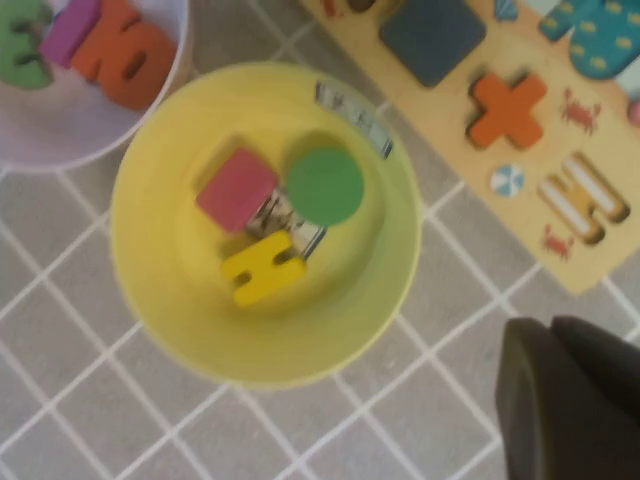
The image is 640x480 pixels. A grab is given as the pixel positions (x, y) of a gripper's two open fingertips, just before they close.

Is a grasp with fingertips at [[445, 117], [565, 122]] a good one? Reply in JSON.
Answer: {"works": true}

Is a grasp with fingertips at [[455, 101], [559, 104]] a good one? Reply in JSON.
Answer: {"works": true}

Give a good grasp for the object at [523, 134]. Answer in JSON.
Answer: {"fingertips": [[491, 179], [515, 41]]}

